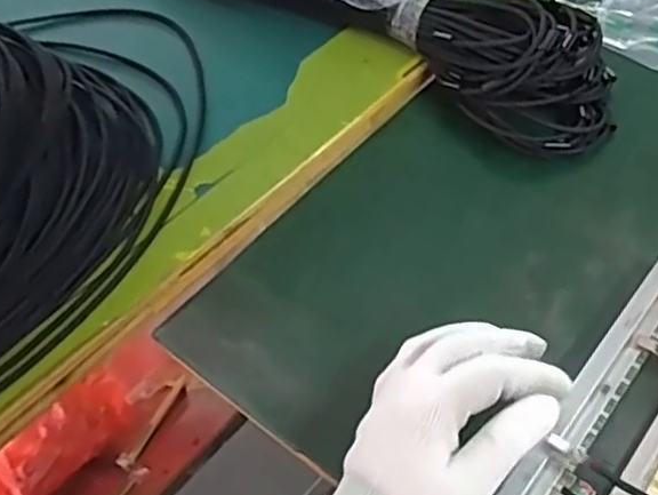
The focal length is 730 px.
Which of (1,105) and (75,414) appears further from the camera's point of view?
(75,414)

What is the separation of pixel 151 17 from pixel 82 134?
0.680ft

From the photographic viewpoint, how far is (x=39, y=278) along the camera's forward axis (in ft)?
1.616

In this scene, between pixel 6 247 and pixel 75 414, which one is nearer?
pixel 6 247

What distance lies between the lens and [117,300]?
47.5cm

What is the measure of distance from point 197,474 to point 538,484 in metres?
0.505

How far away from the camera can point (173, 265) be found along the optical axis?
0.484 metres

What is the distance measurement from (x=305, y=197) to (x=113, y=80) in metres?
0.191

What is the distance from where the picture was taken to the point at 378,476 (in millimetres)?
335

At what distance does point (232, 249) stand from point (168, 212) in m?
0.053

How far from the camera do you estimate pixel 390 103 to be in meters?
0.553

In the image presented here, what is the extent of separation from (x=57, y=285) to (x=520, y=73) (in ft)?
1.123

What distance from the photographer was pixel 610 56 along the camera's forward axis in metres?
0.551

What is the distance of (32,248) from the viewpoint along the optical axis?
1.603 feet

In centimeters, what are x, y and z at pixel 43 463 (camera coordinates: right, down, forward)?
(-26.7, 20.3, 74.3)

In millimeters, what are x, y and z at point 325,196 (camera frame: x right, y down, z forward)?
(-2, -36, 514)

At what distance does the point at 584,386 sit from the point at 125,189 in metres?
0.337

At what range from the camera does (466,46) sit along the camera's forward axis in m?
0.520

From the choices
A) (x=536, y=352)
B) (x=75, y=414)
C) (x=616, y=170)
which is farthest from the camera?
(x=75, y=414)

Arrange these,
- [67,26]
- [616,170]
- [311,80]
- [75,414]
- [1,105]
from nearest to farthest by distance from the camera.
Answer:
[1,105]
[616,170]
[311,80]
[67,26]
[75,414]

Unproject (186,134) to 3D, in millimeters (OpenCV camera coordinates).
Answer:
(-104, -85, 558)

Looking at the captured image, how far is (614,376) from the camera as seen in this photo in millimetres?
391

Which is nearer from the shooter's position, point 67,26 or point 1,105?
point 1,105
